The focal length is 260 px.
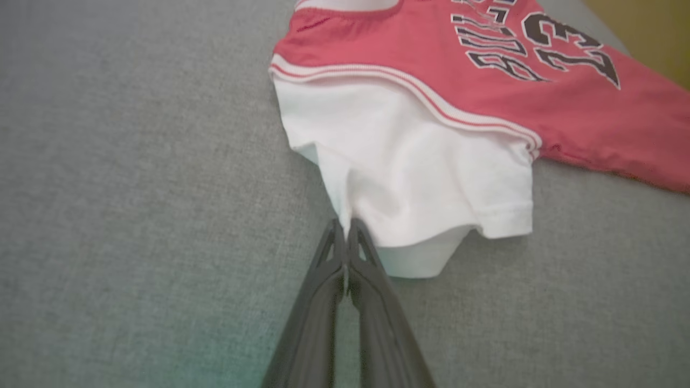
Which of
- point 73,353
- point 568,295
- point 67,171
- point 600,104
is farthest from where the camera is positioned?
point 600,104

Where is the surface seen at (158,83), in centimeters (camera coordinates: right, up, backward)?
(-9.5, 6.2, -13.0)

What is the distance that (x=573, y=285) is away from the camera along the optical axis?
0.415 feet

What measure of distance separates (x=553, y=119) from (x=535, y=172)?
47mm

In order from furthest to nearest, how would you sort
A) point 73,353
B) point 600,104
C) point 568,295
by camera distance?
point 600,104, point 568,295, point 73,353

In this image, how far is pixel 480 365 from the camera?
104mm

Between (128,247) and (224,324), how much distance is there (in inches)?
1.87

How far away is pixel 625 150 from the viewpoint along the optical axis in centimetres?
16.6

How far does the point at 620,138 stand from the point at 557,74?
7.0 cm

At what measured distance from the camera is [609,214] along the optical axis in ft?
0.496

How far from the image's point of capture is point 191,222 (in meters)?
0.105

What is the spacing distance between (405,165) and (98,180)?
5.21 inches

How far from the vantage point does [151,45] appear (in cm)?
14.3

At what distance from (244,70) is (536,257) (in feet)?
0.602

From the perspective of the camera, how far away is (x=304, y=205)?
0.117 m

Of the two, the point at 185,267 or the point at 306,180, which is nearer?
the point at 185,267

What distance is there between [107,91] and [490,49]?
25.8 cm

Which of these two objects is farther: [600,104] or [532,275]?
[600,104]

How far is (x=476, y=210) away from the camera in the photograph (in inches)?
4.83

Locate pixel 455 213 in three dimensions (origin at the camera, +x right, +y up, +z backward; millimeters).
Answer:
(48, -3, -114)

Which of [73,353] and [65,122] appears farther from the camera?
[65,122]

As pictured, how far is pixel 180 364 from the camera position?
0.284 feet

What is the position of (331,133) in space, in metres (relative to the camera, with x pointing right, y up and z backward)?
(-0.006, 0.036, -0.130)
